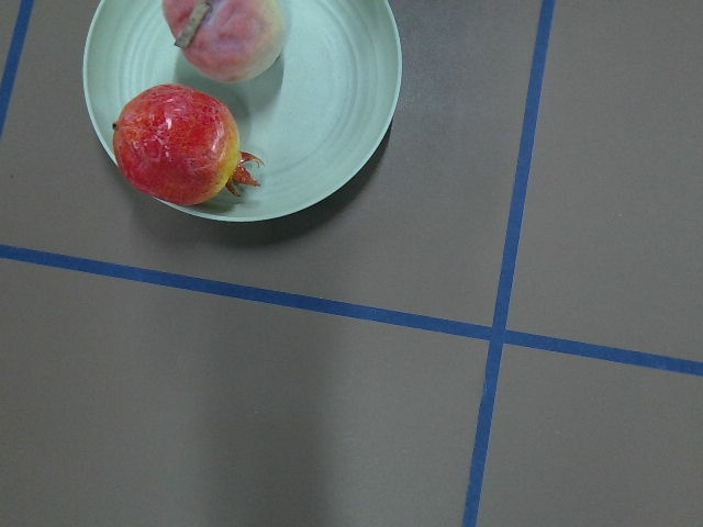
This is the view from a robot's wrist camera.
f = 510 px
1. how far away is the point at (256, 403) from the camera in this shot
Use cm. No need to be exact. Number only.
38
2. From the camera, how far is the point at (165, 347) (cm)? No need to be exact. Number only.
38
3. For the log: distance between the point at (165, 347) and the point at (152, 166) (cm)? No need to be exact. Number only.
14
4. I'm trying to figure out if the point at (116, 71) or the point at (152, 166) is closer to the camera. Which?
point at (152, 166)
